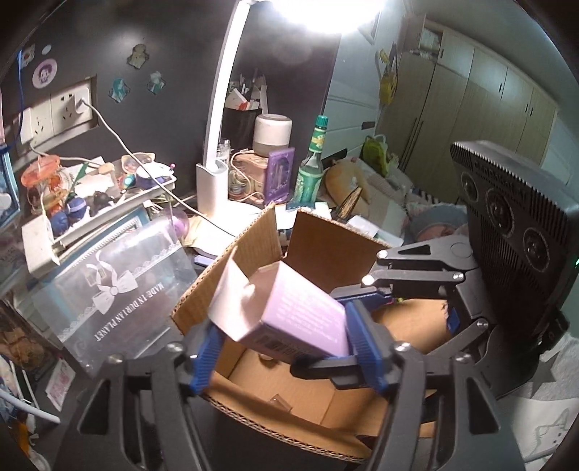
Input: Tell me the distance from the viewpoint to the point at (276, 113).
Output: About 20.1 inches
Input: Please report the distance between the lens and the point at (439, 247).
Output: About 5.4 inches
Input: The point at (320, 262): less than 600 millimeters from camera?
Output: Yes
